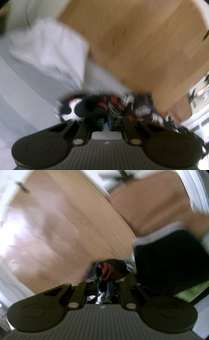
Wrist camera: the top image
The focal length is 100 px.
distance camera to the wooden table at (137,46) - 33.5 cm.
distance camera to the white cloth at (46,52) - 19.6 cm.
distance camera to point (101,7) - 25.3 cm.
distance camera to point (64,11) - 26.4 cm.
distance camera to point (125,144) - 5.5 cm.
